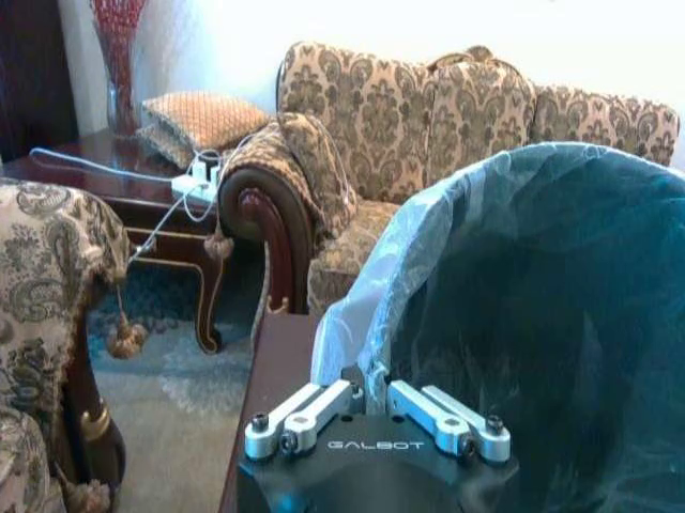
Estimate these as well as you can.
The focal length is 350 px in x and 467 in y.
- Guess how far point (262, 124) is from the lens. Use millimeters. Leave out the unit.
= 1581
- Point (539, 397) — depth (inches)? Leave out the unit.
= 11
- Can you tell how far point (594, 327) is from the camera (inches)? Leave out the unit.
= 10
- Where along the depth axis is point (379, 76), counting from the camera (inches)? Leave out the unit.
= 64
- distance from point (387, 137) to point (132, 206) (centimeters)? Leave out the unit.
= 110
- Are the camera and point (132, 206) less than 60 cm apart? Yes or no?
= No
